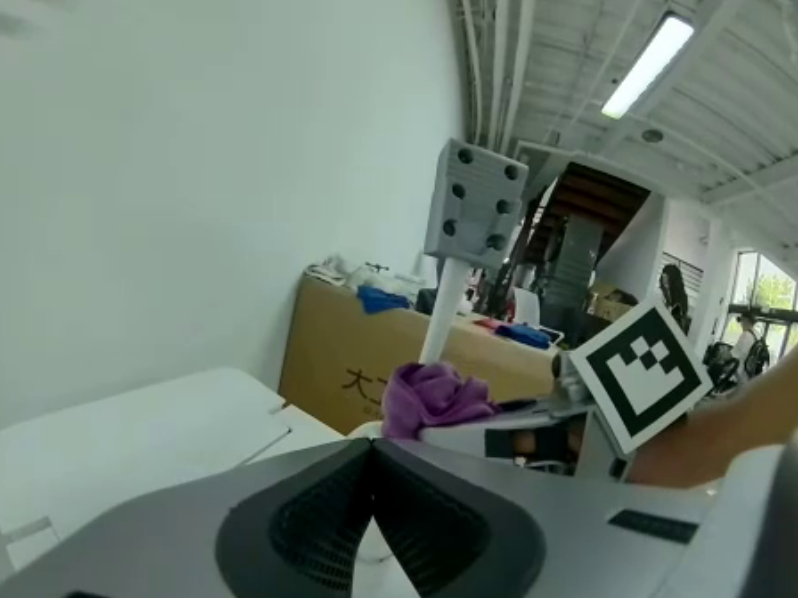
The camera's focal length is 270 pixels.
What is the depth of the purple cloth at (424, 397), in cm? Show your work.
True size ≈ 8.1 cm
Endpoints: (383, 409), (482, 381)
Apparent size = sqrt((482 - 383)^2 + (409 - 381)^2) = 103 px
Distance = focal length * true size / apparent size = 270 * 8.1 / 103 = 21.2 cm
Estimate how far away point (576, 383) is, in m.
0.137
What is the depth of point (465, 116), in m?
2.245
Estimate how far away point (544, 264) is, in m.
3.446
